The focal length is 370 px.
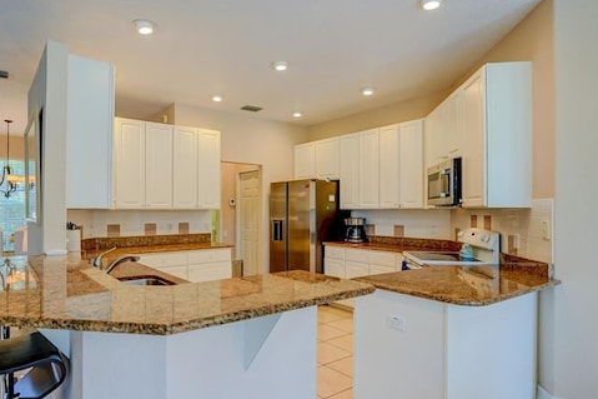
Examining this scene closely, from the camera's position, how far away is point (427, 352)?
1968 millimetres

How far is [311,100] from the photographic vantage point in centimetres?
471

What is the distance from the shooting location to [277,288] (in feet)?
4.14

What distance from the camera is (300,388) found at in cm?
147

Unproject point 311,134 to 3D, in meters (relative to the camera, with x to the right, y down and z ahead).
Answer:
(0.18, -1.06, 6.11)

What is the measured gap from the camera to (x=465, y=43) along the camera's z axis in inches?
127

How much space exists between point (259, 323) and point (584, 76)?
2439 mm

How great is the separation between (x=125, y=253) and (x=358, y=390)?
270cm

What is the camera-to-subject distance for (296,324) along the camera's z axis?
1.46 m

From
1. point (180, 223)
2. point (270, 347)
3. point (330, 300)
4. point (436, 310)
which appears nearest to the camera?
point (330, 300)

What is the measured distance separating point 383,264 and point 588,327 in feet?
6.97

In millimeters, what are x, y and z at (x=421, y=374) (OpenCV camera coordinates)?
(640, 929, 1990)

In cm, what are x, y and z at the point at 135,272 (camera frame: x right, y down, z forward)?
(-120, 53, 259)

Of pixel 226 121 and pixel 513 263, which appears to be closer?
pixel 513 263

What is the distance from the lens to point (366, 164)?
16.0ft

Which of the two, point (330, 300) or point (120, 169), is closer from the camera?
point (330, 300)

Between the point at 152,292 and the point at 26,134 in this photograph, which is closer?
the point at 152,292

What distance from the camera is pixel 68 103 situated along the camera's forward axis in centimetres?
241

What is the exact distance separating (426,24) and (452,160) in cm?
110

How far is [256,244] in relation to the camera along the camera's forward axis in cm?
601

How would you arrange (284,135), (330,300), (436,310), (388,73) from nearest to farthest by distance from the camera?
(330,300) < (436,310) < (388,73) < (284,135)

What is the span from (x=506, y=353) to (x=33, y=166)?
3.59 metres

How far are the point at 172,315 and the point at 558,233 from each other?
2458 mm
